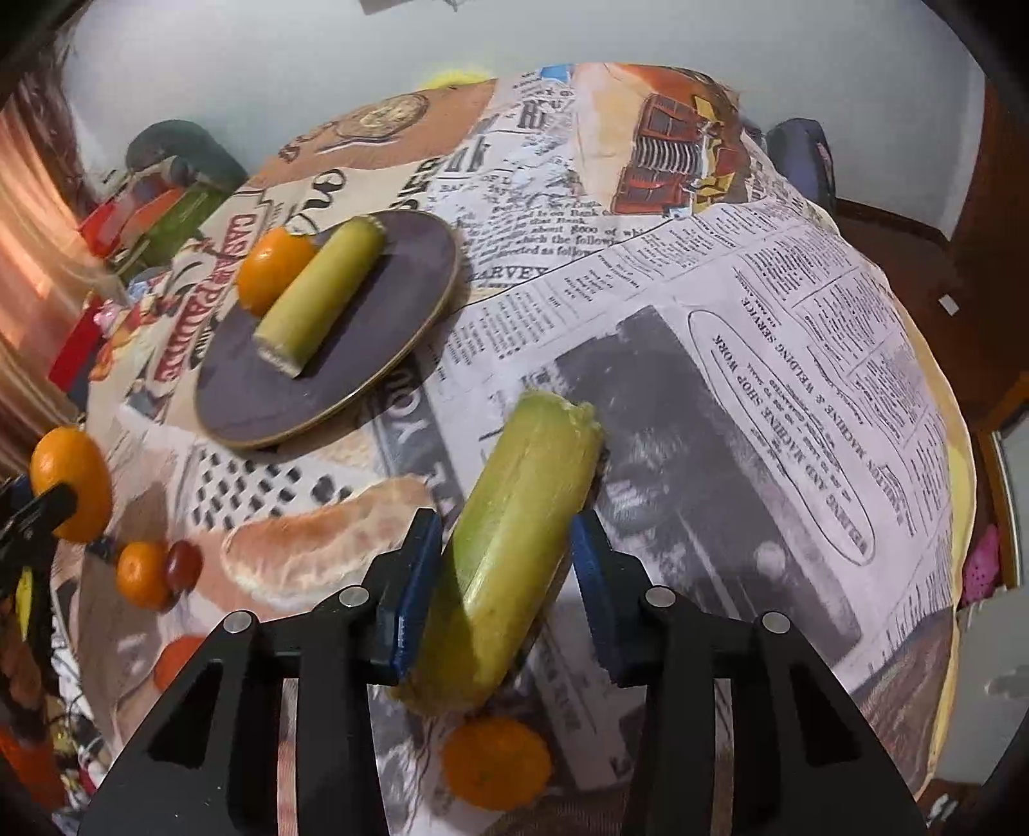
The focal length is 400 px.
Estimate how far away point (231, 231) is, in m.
0.358
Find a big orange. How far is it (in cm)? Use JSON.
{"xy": [276, 259], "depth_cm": 20.1}
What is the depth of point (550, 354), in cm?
17.6
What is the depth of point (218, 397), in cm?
20.5
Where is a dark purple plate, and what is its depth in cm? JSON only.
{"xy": [248, 404], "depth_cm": 20.0}
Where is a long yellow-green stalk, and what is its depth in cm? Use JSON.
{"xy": [509, 538], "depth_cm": 9.9}
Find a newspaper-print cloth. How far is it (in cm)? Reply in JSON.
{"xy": [788, 462], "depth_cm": 12.7}
